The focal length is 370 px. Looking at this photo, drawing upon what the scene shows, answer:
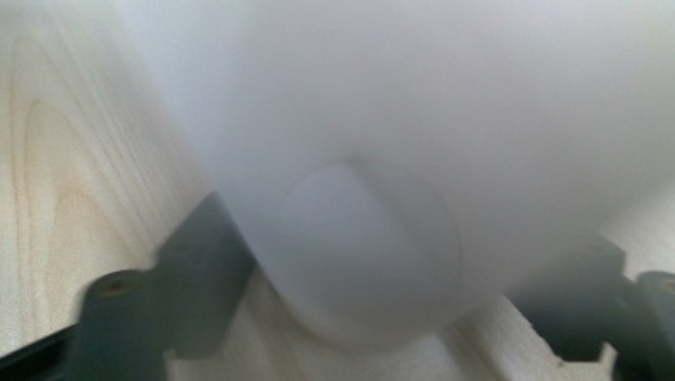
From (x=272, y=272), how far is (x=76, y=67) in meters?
0.121

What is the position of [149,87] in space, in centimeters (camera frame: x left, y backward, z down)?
(7.2, -14.0, -3.9)

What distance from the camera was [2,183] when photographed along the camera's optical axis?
0.376ft

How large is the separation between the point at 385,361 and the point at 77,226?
9.7 centimetres

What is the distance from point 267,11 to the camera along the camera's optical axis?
145 millimetres

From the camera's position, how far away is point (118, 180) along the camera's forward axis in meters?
0.119

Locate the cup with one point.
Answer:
[378,151]

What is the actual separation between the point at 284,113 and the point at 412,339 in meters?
0.081

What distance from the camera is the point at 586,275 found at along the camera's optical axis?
0.066 metres

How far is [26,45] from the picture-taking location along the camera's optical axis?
146mm

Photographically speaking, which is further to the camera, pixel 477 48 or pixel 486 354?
pixel 477 48

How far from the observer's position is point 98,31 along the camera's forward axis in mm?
154

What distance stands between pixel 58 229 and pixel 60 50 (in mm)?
82

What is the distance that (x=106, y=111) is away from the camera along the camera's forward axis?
132 millimetres

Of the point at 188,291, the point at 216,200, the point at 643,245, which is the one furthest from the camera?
the point at 643,245

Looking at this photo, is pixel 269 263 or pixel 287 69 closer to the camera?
pixel 269 263

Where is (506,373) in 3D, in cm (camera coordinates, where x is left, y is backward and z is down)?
(-4.5, -9.9, 4.9)

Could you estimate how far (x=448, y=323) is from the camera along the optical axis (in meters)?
0.087
